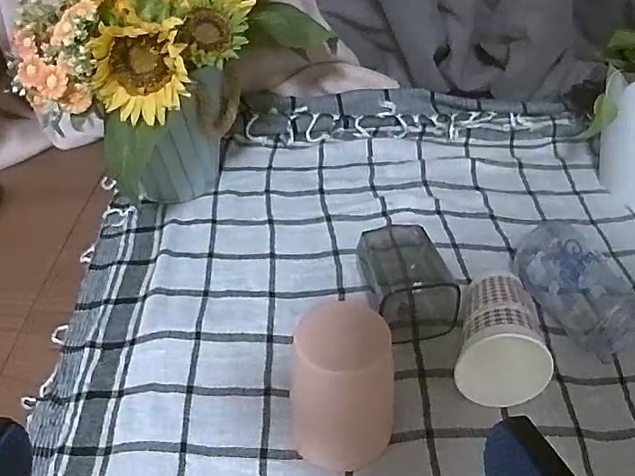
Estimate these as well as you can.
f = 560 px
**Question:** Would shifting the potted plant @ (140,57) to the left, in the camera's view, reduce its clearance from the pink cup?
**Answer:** no

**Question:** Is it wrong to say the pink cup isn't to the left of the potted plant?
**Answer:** no

